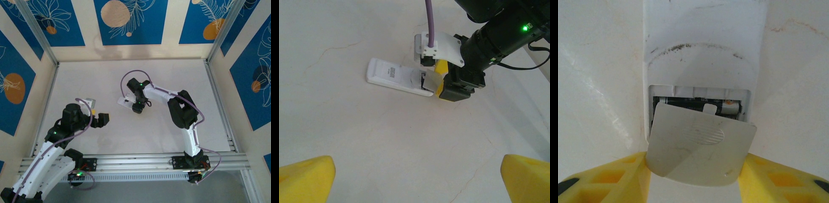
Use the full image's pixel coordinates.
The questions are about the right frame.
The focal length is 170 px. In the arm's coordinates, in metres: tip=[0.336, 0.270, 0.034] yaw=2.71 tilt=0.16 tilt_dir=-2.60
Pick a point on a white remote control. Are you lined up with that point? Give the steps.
White remote control: at (702, 51)
Where the gripper would land: (695, 160)
Offset right in the picture ≈ 0.003 m
Offset up in the picture ≈ 0.060 m
Picture right, in the arm's axes = (cos(yaw), sin(yaw)) = (cos(2.71), sin(2.71)) = (-0.908, 0.418)
Picture up, in the arm's axes = (-sin(yaw), cos(yaw)) = (-0.418, -0.908)
Move = offset right × picture right + offset up × picture up = 0.003 × (-0.908, 0.418) + 0.060 × (-0.418, -0.908) = (-0.028, -0.053) m
New position = tip + move = (0.336, 0.270) + (-0.028, -0.053) = (0.308, 0.217) m
Length of the move = √((-0.028)² + (-0.053)²) = 0.060 m
Lined up (within 0.02 m)? 0.060 ≥ 0.02, so no
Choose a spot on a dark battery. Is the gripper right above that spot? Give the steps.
Dark battery: at (697, 102)
Where the gripper would land: (695, 160)
Offset right in the picture ≈ 0.002 m
Offset up in the picture ≈ 0.034 m
Picture right, in the arm's axes = (cos(yaw), sin(yaw)) = (cos(2.71), sin(2.71)) = (-0.908, 0.418)
Picture up, in the arm's axes = (-sin(yaw), cos(yaw)) = (-0.418, -0.908)
Move = offset right × picture right + offset up × picture up = 0.002 × (-0.908, 0.418) + 0.034 × (-0.418, -0.908) = (-0.016, -0.030) m
New position = tip + move = (0.336, 0.270) + (-0.016, -0.030) = (0.320, 0.240) m
Length of the move = √((-0.016)² + (-0.030)²) = 0.034 m
Lined up (within 0.02 m)? 0.034 ≥ 0.02, so no
